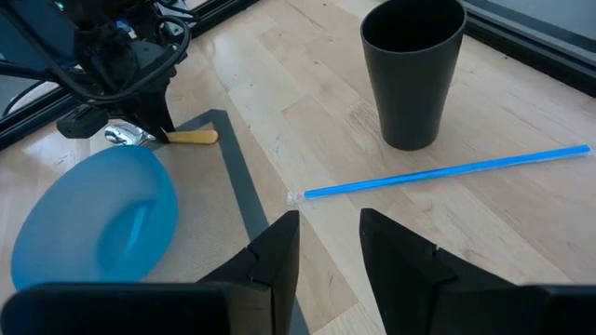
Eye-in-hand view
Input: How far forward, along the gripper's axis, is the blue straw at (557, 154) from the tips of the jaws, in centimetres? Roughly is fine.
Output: Roughly 16 cm
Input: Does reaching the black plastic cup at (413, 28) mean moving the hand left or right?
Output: Right
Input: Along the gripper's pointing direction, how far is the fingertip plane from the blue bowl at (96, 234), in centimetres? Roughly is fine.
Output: Roughly 21 cm
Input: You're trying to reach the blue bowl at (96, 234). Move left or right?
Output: Left
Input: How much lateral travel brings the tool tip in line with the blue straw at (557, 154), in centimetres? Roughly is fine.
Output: Right: 22 cm
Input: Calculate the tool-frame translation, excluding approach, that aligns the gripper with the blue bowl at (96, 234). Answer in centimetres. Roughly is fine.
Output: Left: 26 cm, down: 14 cm
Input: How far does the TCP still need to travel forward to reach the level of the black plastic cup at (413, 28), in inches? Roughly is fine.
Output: Roughly 8 in
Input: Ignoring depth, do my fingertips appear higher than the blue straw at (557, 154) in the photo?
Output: No
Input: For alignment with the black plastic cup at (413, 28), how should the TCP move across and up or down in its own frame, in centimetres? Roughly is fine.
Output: Right: 9 cm, up: 8 cm
